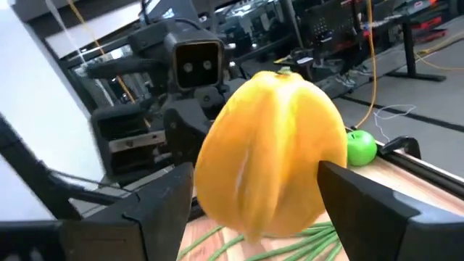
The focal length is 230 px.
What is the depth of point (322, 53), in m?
2.220
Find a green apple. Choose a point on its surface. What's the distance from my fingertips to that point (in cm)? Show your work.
Where the fingertips would meet: pixel (259, 170), depth ≈ 10.9 cm
Green apple: pixel (361, 141), depth ≈ 52.7 cm
Ahead = object depth - fingertip depth = 52.7 - 10.9 = 41.8 cm
Right of the fingertips ≈ 27.3 cm
Down from the fingertips ≈ 0.6 cm
Distance = √(ahead² + right² + down²) = √(41.8² + 27.3² + 0.6²) = 49.9 cm
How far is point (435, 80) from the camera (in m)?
2.640
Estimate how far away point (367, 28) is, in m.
2.265
